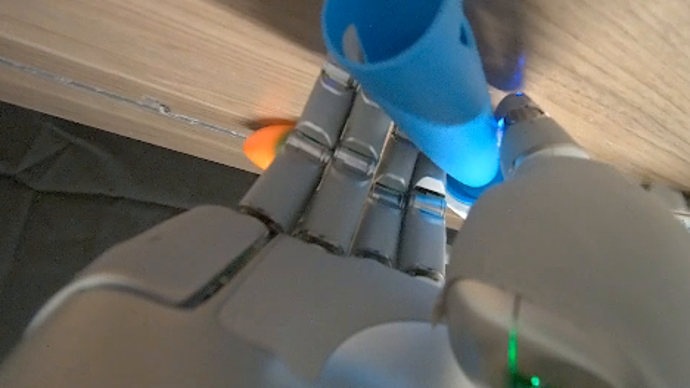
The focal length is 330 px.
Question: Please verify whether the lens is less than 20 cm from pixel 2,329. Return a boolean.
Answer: False

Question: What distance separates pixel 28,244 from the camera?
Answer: Pixel 28,244 sits about 49.1 cm away.

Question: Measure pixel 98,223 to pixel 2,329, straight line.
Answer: About 14.6 cm apart.

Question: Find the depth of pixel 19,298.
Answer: It's about 47.9 cm away.

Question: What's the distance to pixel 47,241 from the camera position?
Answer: It's about 49.9 cm away.

